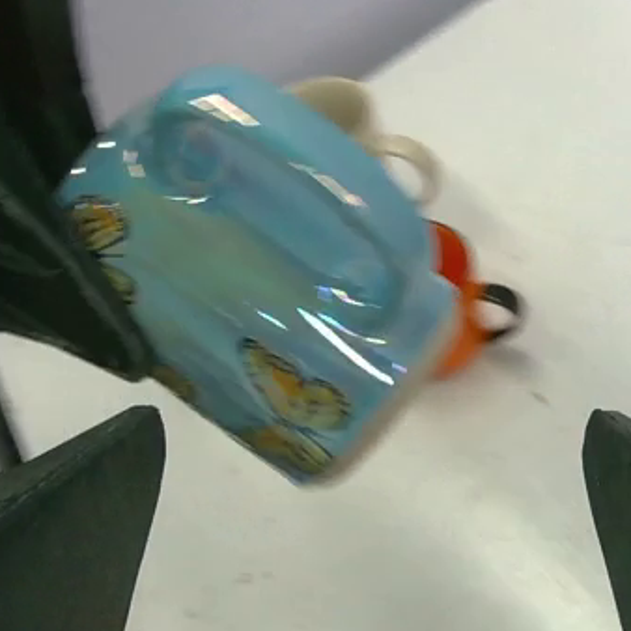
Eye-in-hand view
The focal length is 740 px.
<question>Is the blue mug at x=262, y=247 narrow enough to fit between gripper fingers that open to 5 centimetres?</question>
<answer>No</answer>
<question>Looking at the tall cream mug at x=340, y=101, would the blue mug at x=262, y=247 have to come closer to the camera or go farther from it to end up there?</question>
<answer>farther</answer>
